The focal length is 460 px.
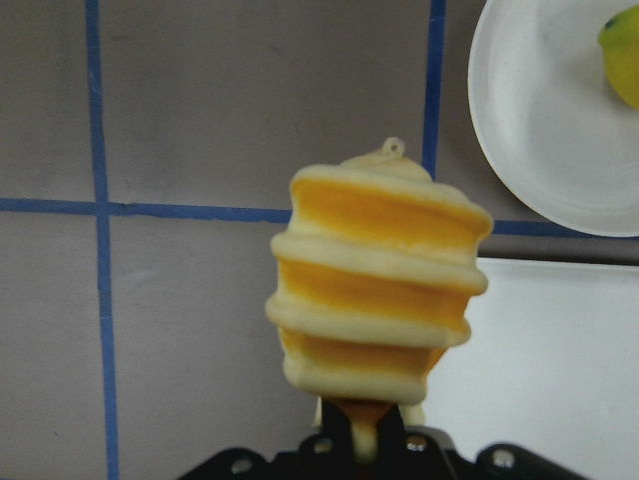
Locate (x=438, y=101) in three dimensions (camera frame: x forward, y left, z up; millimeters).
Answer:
(314, -79, 94)

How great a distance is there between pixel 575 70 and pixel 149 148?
29.5 centimetres

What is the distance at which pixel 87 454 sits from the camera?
0.38 metres

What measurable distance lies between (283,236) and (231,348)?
0.819 ft

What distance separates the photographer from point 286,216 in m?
0.34

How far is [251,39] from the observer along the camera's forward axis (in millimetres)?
317

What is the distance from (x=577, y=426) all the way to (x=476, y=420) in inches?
2.88

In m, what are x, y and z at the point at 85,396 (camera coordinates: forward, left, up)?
(0.373, 0.190, -0.126)

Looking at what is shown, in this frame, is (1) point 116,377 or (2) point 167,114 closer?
(2) point 167,114

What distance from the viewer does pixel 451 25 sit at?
0.31 m

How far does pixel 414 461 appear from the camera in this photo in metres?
0.11

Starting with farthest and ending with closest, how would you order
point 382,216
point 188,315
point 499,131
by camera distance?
1. point 188,315
2. point 499,131
3. point 382,216

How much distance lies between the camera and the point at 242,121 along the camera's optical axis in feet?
1.07

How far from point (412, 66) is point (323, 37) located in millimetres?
63

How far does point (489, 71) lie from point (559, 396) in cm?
23.5

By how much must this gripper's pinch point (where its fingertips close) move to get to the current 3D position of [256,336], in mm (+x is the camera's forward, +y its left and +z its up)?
(193, 61, -16)

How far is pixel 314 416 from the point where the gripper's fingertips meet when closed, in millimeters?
215

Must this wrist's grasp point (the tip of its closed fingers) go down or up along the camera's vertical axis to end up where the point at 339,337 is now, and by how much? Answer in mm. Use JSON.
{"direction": "up", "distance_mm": 33}

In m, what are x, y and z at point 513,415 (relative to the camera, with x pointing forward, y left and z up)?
(0.343, -0.142, -0.130)

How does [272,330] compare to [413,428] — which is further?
[272,330]

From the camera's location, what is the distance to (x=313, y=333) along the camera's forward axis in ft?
0.39

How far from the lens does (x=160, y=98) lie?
0.33 m

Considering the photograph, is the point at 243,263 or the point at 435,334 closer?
the point at 435,334

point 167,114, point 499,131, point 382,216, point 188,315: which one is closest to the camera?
point 382,216

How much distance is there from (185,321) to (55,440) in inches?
6.21

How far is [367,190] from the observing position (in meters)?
0.12

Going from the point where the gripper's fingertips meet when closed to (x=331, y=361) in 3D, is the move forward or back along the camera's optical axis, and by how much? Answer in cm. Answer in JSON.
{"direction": "back", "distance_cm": 3.8}
